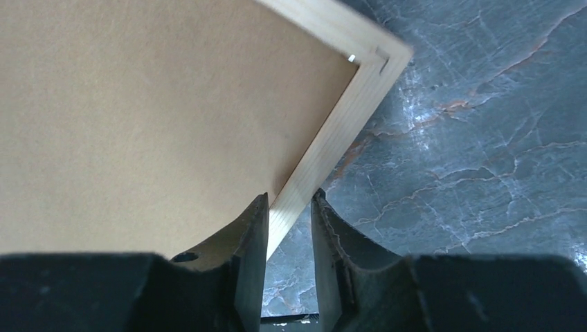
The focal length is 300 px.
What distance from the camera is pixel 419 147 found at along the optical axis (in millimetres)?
146

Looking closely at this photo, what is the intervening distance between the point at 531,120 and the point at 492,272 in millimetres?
133

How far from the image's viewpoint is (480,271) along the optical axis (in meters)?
0.032

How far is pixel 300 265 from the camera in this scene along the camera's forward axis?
19.2 cm

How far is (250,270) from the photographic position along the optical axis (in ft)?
0.309

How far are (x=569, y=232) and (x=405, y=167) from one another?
86 millimetres

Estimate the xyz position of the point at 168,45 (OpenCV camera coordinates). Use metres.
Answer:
(-0.063, -0.062, 0.151)

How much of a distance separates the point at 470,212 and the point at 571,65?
0.248 ft

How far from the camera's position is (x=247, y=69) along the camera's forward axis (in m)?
0.147

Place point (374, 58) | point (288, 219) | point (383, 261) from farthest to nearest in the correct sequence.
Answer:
point (288, 219) > point (374, 58) > point (383, 261)

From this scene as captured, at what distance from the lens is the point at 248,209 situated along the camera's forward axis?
0.395 ft

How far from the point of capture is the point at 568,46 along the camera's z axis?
4.63 inches

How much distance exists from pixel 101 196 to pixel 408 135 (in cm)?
20.0

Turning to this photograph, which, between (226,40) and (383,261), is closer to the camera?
(383,261)

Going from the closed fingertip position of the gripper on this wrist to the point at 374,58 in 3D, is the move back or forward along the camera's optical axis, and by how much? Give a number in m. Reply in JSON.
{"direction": "back", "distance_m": 0.018}

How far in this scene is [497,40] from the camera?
122 millimetres

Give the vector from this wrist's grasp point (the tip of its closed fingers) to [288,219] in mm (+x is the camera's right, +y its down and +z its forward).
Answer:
(-1, 14, 28)

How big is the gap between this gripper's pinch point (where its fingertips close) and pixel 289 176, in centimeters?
2.2

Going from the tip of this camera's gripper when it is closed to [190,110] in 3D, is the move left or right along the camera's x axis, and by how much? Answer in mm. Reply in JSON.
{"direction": "left", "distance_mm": 54}

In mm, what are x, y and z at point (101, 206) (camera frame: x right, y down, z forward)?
(-133, 28, 208)

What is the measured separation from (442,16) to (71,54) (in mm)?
191

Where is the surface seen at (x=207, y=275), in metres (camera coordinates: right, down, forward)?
(-0.014, 0.017, 0.048)

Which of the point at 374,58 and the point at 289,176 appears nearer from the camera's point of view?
the point at 374,58

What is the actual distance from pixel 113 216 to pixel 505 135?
23.9 centimetres

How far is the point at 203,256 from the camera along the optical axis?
0.073 meters

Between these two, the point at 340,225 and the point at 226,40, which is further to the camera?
the point at 226,40

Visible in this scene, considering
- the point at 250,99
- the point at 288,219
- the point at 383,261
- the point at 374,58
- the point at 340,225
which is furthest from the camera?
the point at 288,219
